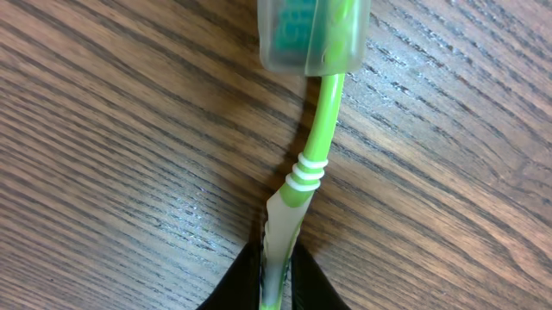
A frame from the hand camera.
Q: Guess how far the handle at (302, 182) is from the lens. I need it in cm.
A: About 8.2 centimeters.
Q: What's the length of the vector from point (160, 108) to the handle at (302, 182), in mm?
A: About 46 millimeters.
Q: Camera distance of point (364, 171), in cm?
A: About 8.6 centimeters.
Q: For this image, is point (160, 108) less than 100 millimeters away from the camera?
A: Yes.
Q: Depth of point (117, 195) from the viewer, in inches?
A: About 3.6 inches.
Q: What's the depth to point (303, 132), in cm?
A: About 8.2 centimeters.
